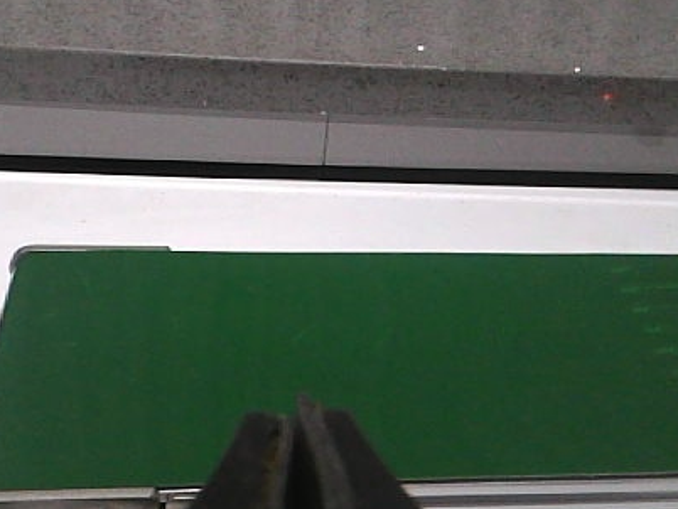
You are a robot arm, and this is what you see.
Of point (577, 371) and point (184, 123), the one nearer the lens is point (577, 371).
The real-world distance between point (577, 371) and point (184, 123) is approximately 33.7 cm.
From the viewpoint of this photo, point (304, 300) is 40.8 cm away.
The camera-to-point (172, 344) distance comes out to 37.4 cm.
